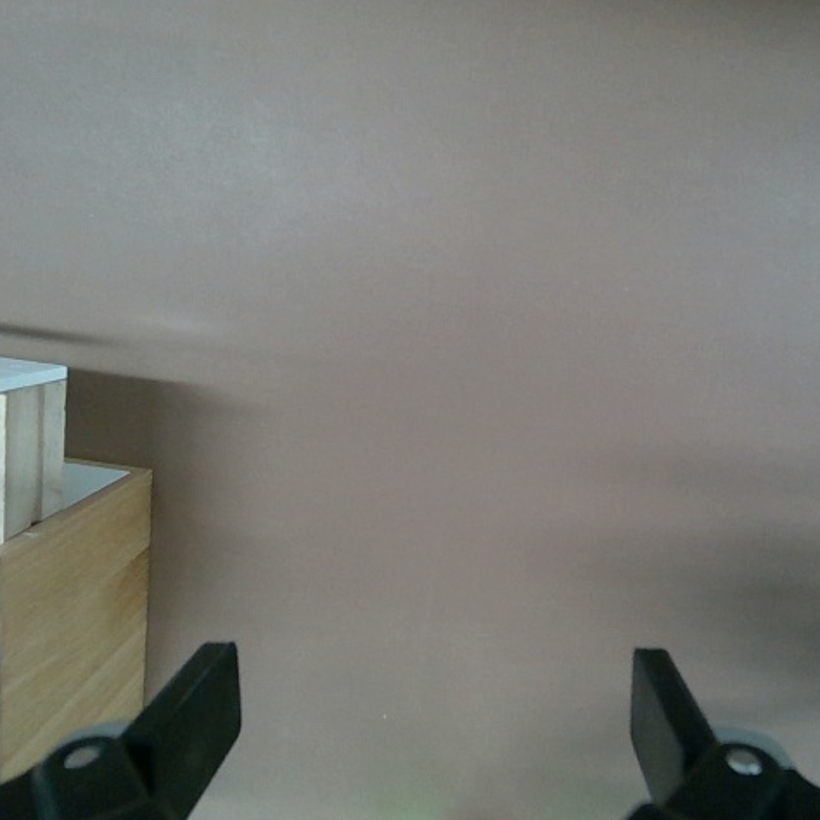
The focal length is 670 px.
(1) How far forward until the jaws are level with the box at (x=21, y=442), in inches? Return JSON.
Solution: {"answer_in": 11}
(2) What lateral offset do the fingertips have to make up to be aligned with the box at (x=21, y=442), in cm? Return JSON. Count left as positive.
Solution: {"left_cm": 29}
